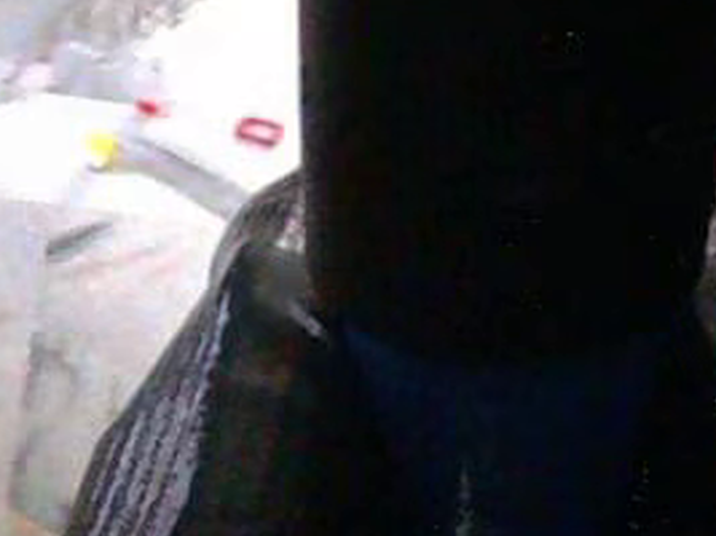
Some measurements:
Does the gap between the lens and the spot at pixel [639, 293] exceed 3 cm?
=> yep
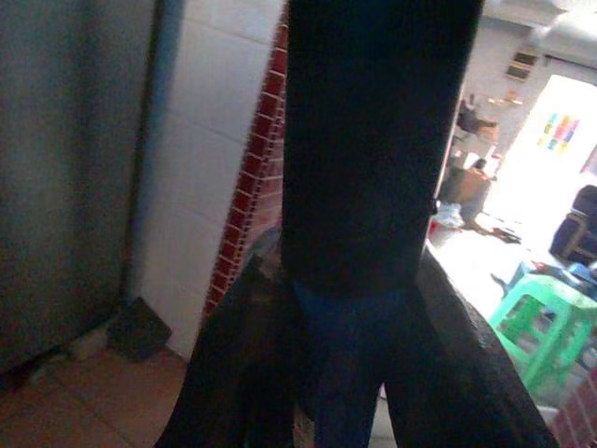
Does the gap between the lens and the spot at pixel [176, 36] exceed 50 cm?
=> yep
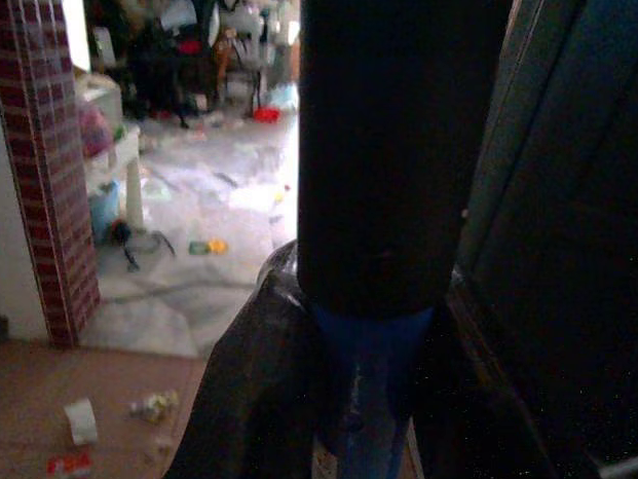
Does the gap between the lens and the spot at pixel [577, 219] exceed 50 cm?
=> yep
